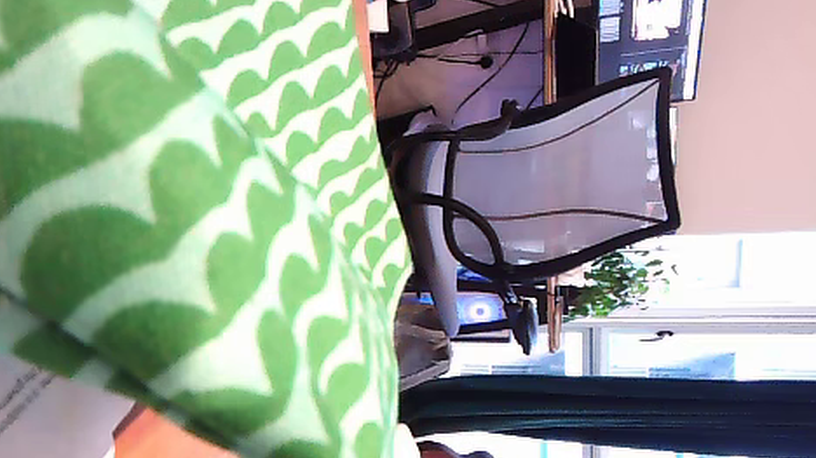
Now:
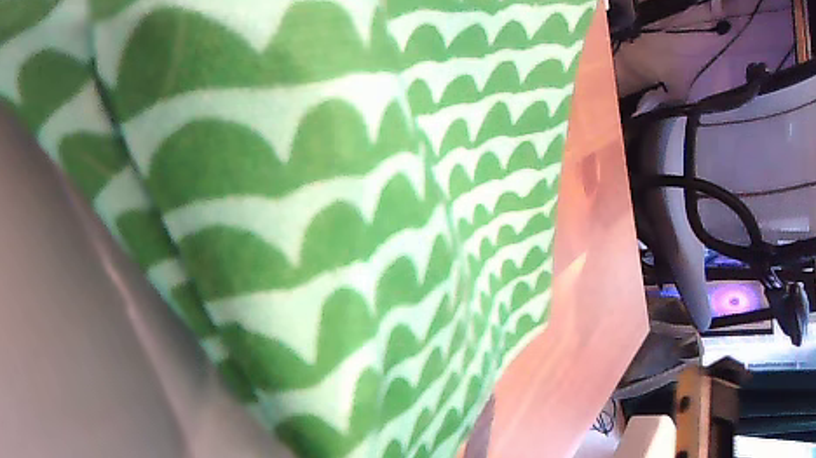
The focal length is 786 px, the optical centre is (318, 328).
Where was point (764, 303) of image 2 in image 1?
[503, 315]
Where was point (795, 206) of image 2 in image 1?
[534, 231]
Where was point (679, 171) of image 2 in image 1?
[439, 191]
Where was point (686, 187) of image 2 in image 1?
[444, 206]
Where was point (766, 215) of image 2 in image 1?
[509, 237]
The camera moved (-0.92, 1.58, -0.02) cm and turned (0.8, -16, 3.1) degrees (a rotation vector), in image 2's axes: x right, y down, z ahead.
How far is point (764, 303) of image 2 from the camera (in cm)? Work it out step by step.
Same point in image 1: (503, 315)
Lens distortion: small
Corrected for the turn = (503, 315) rotated by (-0.8, 16, -3.1) degrees = (757, 308)
Disparity in x = 757 - 764 = -7 px, too small to triangulate
Estimated depth ≈ 259.6 cm
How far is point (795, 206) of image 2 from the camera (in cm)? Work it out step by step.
Same point in image 1: (534, 231)
Lens distortion: small
Corrected for the turn = (534, 231) rotated by (-0.8, 16, -3.1) degrees = (790, 211)
Disparity in x = 790 - 795 = -5 px, too small to triangulate
Estimated depth ≈ 191.9 cm
